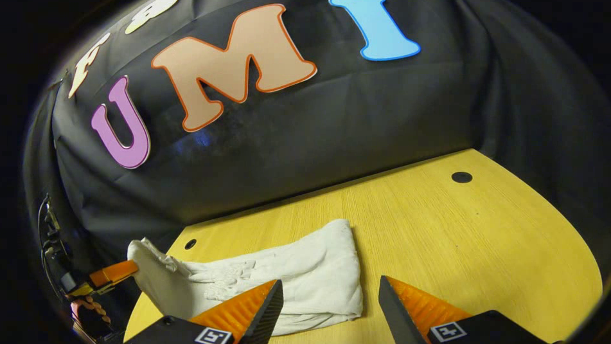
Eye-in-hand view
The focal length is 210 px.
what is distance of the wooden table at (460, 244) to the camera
About 25.9 centimetres.
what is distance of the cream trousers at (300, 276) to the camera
About 30.7 centimetres.
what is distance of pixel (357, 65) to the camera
About 45.1 centimetres.
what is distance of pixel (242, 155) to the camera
About 56.9 centimetres.
